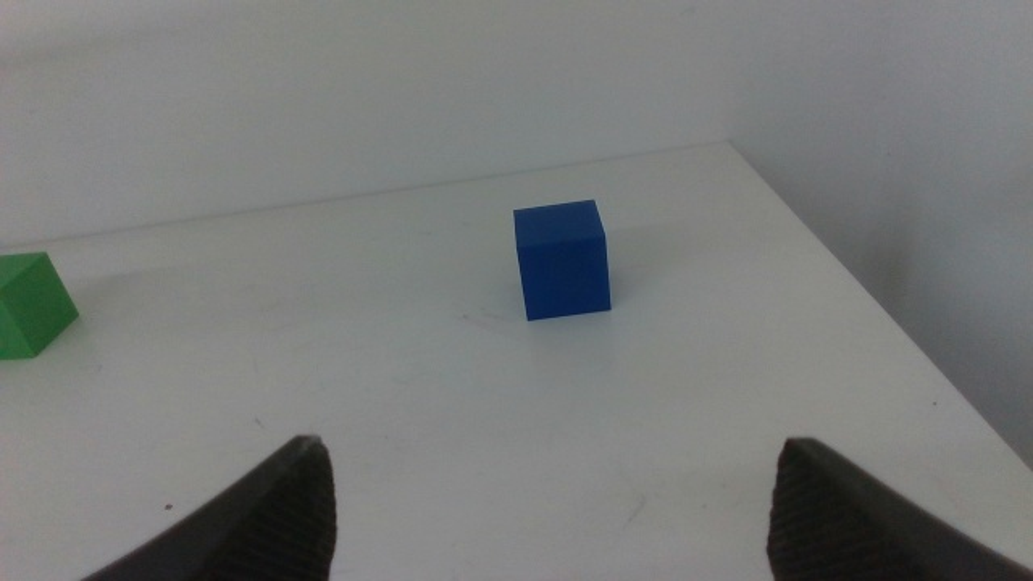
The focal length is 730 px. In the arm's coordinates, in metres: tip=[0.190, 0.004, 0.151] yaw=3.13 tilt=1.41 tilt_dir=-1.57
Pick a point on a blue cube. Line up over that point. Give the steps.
Blue cube: pixel (562, 257)
Spot straight below the gripper: below the picture
Error right in the picture: about 0.009 m
Error up in the picture: about 0.279 m
Picture right, in the arm's axes = (cos(yaw), sin(yaw)) = (cos(3.13), sin(3.13)) = (-1.000, 0.012)
Picture up, in the arm's axes = (-sin(yaw), cos(yaw)) = (-0.012, -1.000)
Move = error right * picture right + error up * picture up = 0.009 * (-1.000, 0.012) + 0.279 * (-0.012, -1.000) = (-0.012, -0.279) m
Goal = tip + move = (0.190, 0.004) + (-0.012, -0.279) = (0.178, -0.275) m
Length of the move = sqrt((-0.012)^2 + (-0.279)^2) = 0.279 m
Already lined up (within 0.02 m)? 0.279 >= 0.02, so no
